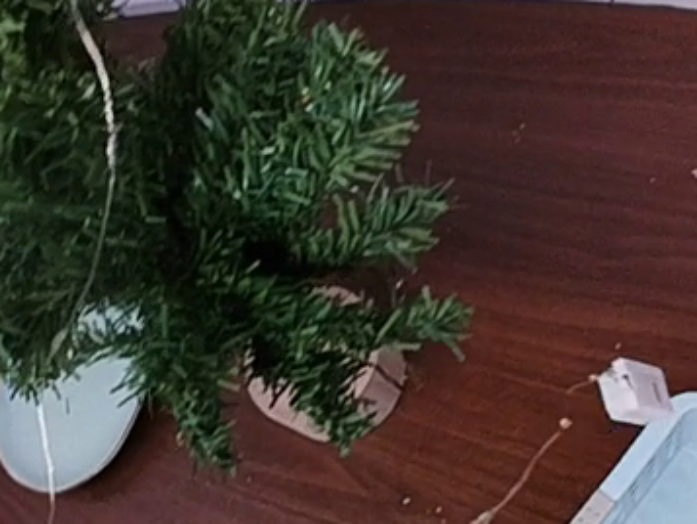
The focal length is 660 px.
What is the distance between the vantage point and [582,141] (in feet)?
1.510

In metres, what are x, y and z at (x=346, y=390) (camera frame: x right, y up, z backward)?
(-0.001, -0.045, -0.229)

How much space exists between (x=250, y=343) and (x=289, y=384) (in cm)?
2.5

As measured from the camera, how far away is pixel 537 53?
20.23 inches

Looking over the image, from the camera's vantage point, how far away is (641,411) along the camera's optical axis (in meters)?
0.277

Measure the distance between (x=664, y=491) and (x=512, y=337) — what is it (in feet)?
0.458

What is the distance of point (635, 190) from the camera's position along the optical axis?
42.7 centimetres

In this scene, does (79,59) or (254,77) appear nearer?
(79,59)

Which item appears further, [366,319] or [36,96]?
[366,319]

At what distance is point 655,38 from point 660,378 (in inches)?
12.10

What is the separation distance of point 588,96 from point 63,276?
0.402 m

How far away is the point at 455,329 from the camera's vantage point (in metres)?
0.240

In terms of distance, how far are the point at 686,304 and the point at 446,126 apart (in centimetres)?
23.4

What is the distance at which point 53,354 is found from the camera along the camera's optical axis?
0.215m

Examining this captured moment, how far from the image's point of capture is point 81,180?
21.5 centimetres

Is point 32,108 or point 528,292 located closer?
point 32,108

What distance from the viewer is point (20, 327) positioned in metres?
0.207

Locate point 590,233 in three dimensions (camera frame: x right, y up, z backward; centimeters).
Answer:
(16.3, 1.9, -42.7)

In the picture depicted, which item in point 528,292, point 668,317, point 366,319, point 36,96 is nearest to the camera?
point 36,96

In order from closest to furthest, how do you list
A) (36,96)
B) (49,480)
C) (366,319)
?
1. (36,96)
2. (366,319)
3. (49,480)

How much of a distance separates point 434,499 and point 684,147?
0.966ft

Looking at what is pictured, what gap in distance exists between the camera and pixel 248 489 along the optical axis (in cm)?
44.3

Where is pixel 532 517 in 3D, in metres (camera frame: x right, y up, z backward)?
(0.109, -0.149, -0.362)
